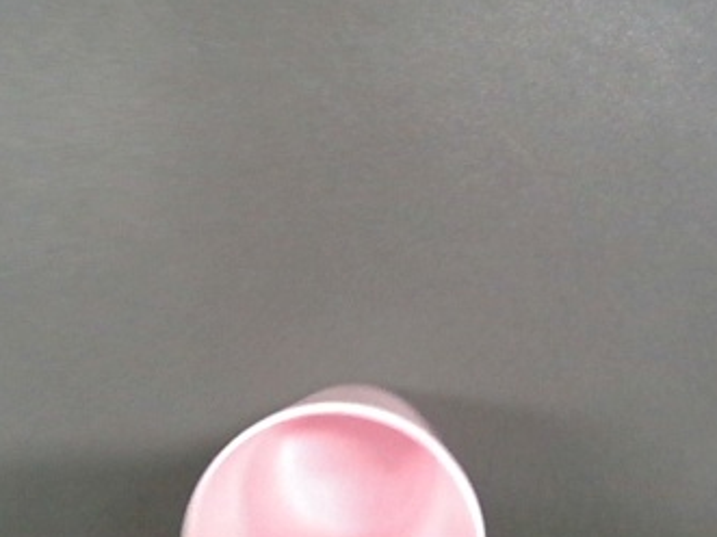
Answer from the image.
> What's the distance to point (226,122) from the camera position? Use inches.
approx. 11.5in
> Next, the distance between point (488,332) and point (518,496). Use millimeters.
approx. 59mm
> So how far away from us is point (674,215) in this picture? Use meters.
approx. 0.286m
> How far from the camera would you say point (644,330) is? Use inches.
approx. 11.3in
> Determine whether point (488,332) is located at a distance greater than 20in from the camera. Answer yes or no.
no
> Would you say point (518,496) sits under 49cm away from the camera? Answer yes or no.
yes
